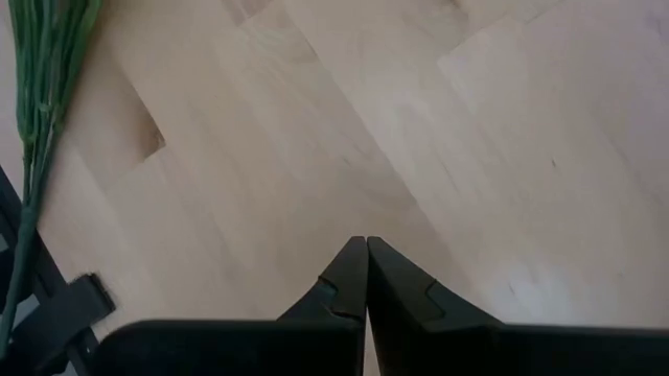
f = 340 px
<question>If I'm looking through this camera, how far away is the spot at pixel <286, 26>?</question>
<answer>Close to 18.1 cm.</answer>
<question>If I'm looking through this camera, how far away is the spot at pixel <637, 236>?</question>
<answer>Close to 16.1 cm.</answer>
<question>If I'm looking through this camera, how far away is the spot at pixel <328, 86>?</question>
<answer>Close to 17.8 cm.</answer>
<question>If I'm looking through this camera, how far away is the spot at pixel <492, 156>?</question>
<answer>Close to 16.9 cm.</answer>
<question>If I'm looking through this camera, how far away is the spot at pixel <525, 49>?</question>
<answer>Close to 16.9 cm.</answer>
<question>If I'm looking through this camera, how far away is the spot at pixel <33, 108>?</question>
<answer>Close to 18.1 cm.</answer>
